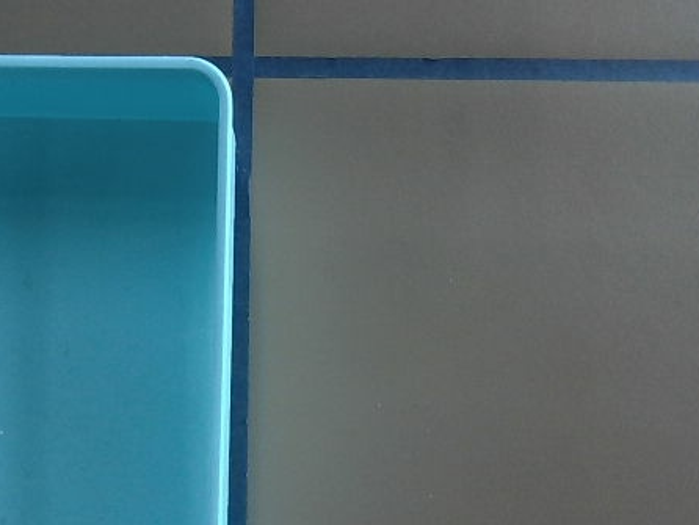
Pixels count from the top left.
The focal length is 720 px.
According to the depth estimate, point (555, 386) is 36.6 centimetres from the camera.
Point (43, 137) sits 33.8 centimetres from the camera.
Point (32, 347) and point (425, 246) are 19.8 centimetres apart.
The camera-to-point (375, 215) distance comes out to 35.4 centimetres.
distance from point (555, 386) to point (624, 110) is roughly 13.8 centimetres
